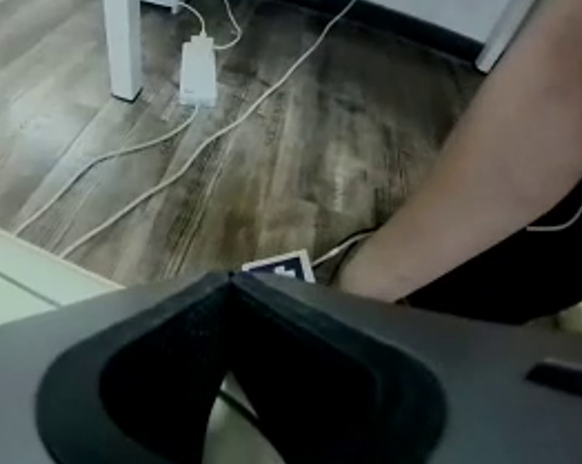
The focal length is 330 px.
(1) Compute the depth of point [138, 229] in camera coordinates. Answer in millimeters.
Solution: Roughly 526 mm from the viewpoint.
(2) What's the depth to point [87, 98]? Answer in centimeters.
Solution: 60 cm from the camera.
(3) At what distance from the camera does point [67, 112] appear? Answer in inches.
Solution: Its depth is about 22 in.
